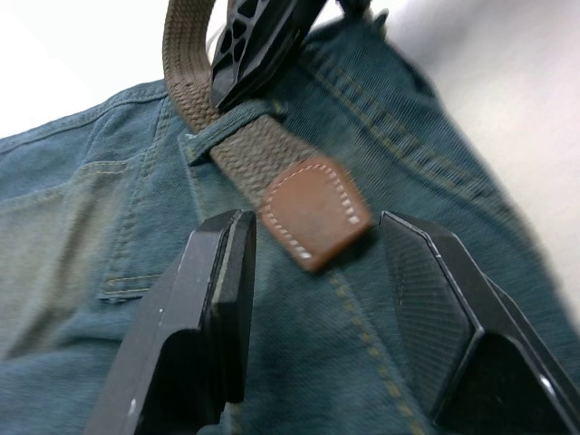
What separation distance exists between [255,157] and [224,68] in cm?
5.5

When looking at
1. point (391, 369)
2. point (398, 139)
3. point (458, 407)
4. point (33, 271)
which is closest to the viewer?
point (458, 407)

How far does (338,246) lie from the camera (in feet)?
0.381

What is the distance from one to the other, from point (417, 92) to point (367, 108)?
0.024 m

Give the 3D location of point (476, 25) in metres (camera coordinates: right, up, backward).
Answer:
(0.102, 0.103, -0.188)

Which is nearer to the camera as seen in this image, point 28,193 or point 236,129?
point 236,129

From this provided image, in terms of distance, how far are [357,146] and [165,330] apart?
12.0cm

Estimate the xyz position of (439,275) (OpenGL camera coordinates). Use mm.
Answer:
(28, -11, -65)

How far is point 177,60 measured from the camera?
198 mm

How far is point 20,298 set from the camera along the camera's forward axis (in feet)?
0.607

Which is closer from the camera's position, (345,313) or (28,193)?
(345,313)

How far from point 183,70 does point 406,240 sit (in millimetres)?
168

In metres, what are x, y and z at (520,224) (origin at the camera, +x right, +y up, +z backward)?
(0.079, -0.003, -0.118)

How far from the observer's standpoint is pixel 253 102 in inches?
6.58

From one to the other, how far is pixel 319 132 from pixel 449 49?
89 mm

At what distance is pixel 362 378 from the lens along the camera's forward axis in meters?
0.098

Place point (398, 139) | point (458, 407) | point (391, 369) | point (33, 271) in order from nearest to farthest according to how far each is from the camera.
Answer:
point (458, 407) → point (391, 369) → point (398, 139) → point (33, 271)

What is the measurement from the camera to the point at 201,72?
197mm

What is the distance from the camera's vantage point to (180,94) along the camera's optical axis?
0.622 feet

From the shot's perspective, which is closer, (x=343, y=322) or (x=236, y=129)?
(x=343, y=322)

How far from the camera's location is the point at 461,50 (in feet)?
0.596

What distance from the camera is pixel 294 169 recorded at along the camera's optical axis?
0.449ft

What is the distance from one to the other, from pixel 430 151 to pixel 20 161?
0.925 feet
